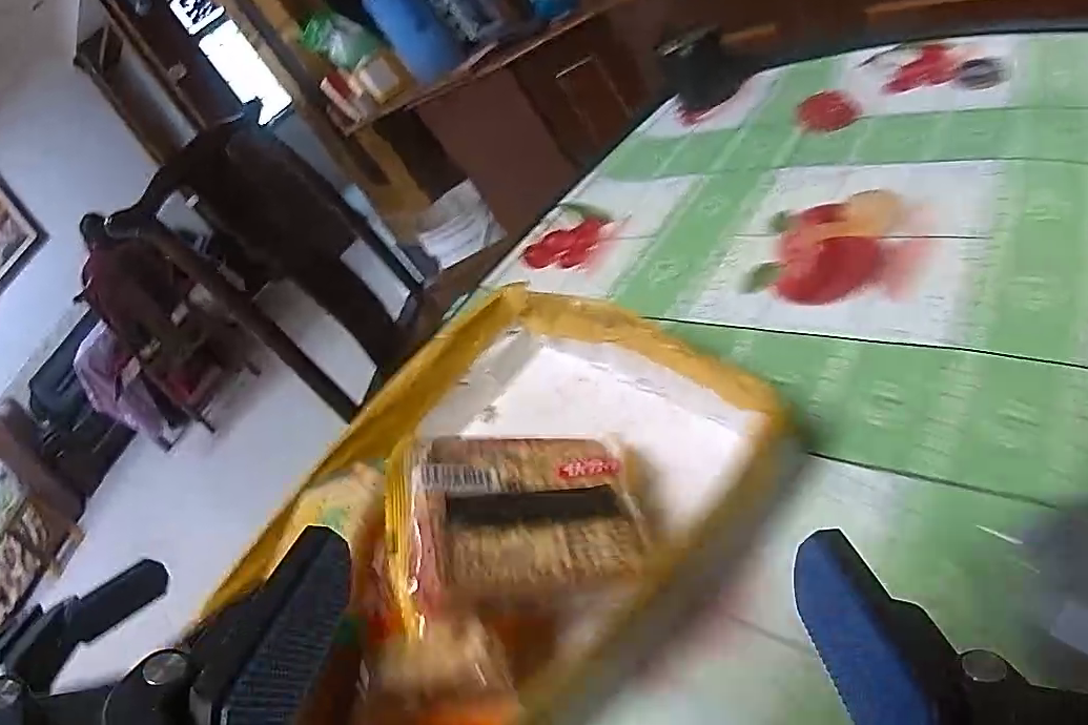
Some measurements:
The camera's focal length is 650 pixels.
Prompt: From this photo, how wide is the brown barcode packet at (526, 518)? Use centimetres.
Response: 7.2

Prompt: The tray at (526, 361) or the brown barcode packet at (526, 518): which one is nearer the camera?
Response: brown barcode packet

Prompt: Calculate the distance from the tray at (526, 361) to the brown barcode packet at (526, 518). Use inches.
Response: 5.6

